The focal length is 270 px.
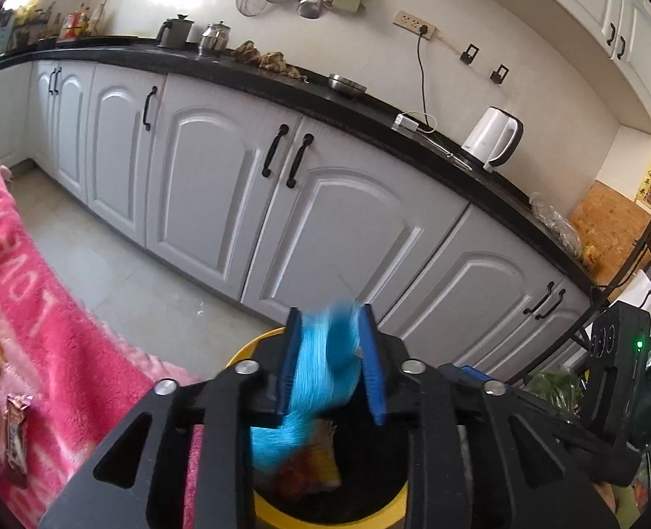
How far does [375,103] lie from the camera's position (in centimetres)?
85.8

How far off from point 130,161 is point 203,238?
35.4 cm

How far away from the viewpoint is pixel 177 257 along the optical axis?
0.790 m

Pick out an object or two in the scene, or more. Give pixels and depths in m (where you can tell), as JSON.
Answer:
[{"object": "blurred blue wrapper", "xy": [324, 369]}, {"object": "pink blanket", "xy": [64, 325]}, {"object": "small snack wrapper", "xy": [16, 435]}, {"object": "white kettle", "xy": [493, 138], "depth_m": 0.700}, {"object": "yellow-rimmed bin", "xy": [258, 512]}, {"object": "black table", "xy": [372, 109]}]

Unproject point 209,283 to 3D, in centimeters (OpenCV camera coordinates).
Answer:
(-36.9, 6.3, 81.3)

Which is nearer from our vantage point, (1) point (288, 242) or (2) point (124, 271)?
(1) point (288, 242)

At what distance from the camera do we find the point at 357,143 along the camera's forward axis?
0.493m

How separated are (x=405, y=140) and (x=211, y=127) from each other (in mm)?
430

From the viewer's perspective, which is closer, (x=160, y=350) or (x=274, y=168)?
(x=274, y=168)

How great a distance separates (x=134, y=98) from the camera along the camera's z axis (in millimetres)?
509

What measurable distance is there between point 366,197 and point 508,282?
0.429m

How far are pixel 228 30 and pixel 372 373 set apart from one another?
3.614 feet

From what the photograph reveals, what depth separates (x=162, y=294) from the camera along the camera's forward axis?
822 millimetres

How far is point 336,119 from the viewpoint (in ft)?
1.512

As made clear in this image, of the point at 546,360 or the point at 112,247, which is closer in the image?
the point at 546,360

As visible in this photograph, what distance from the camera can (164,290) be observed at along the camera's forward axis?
2.743ft

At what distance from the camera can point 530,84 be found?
0.672 meters

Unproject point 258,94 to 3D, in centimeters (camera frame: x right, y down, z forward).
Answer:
(-13.9, -34.6, 46.3)
